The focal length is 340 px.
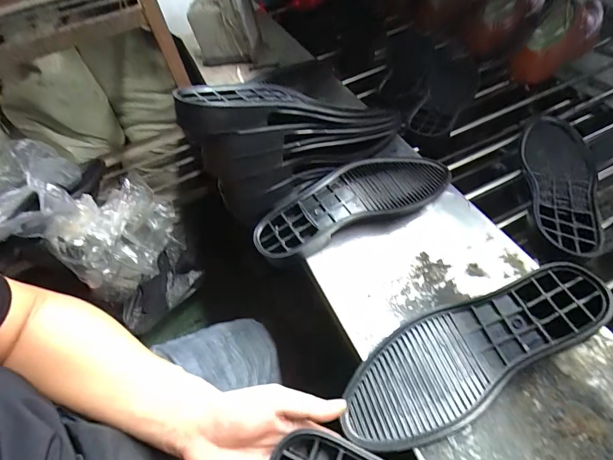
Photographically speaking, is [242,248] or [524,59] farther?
[242,248]

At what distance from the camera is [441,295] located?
39.0 centimetres

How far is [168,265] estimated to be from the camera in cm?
122.6

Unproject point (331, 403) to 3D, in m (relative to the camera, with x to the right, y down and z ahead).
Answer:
(0.022, 0.156, 0.310)

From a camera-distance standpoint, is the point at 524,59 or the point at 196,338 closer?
the point at 196,338

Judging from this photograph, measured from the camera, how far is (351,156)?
18.99 inches

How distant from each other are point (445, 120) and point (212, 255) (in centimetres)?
82.7

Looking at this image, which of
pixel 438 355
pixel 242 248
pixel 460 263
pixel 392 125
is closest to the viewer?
pixel 438 355

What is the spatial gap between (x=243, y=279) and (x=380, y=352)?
0.894 meters

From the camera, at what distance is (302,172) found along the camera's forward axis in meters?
0.470

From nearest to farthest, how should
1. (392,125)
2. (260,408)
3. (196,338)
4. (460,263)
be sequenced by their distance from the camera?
(260,408)
(460,263)
(392,125)
(196,338)

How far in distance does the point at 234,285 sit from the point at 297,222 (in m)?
0.820

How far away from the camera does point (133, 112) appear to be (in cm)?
119.8

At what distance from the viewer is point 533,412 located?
31.1 centimetres

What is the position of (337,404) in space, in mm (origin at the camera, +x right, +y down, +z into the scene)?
(28, 156, 308)

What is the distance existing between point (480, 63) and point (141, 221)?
0.873 metres

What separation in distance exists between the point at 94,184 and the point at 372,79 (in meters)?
0.814

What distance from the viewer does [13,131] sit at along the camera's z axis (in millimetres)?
1051

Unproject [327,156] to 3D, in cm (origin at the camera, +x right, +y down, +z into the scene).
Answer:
(2.9, -10.0, 46.7)

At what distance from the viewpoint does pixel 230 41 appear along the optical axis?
75.8 centimetres

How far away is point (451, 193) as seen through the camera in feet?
1.565

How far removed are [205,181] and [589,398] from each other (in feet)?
2.969
